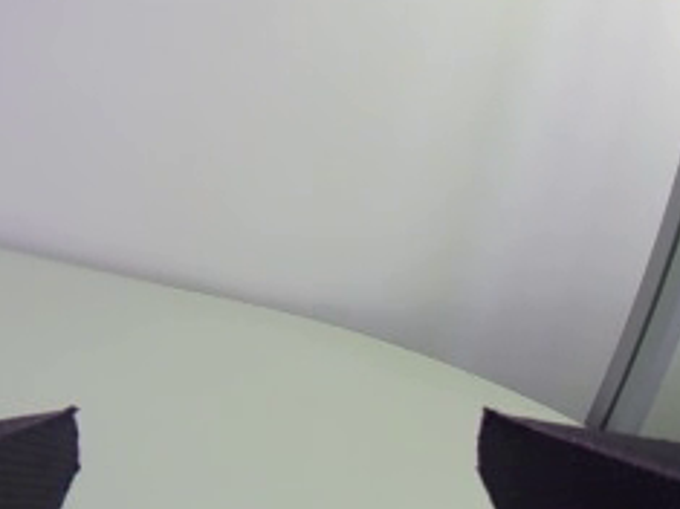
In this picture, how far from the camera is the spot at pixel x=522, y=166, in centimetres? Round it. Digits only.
85
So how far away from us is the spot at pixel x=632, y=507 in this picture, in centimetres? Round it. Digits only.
7
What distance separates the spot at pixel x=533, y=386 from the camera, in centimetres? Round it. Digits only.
95
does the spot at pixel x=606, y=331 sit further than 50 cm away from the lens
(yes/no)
Yes
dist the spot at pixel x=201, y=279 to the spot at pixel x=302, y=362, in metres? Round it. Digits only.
0.21
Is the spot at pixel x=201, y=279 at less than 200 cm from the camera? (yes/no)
Yes
